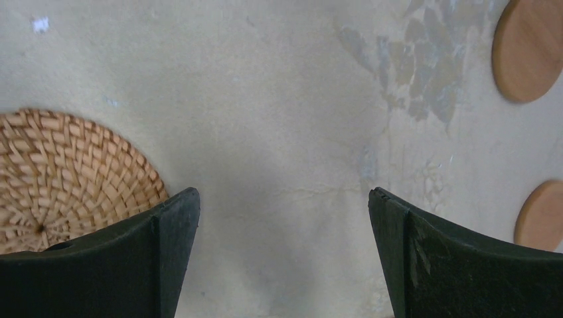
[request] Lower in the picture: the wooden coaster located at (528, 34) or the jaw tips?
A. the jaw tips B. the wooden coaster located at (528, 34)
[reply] A
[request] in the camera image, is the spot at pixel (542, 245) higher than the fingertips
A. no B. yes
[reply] A
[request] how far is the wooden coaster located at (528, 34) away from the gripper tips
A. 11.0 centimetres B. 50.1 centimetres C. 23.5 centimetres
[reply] C
